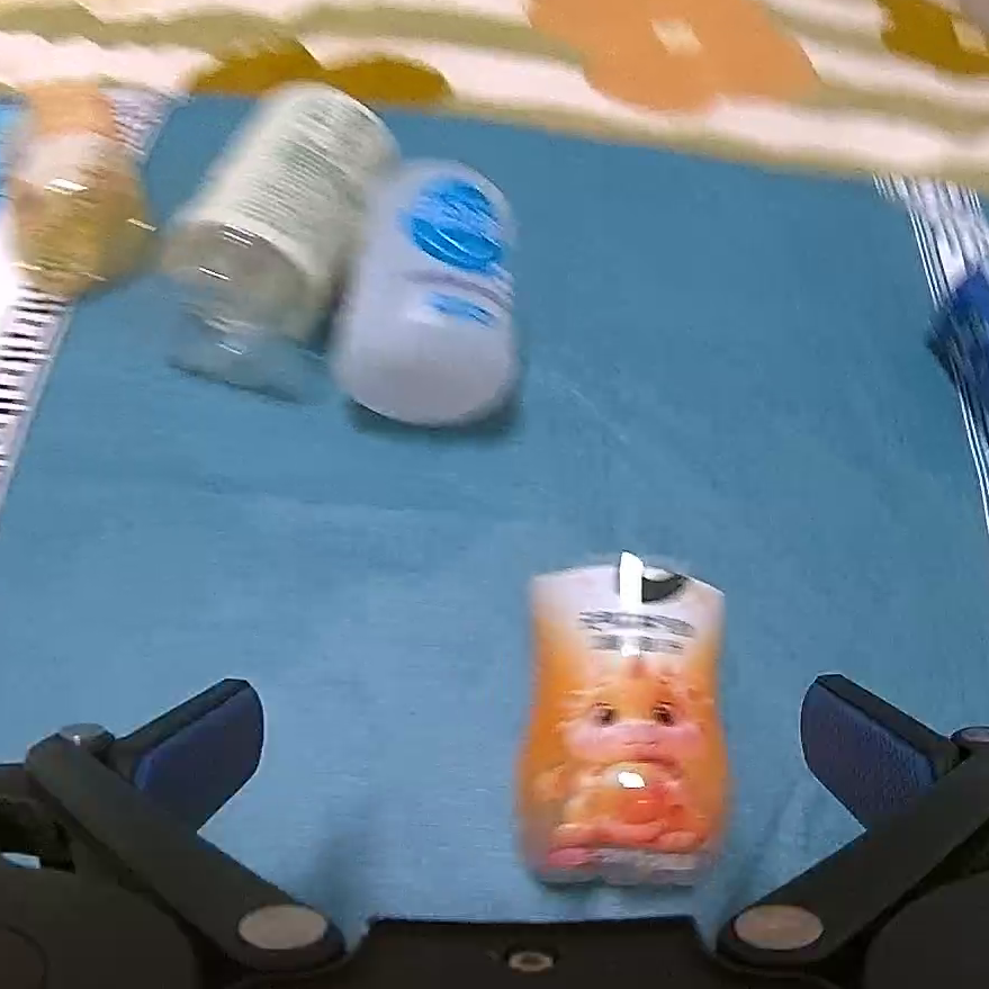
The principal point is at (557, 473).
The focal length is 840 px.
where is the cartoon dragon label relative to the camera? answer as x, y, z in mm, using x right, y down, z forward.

23, 59, 205

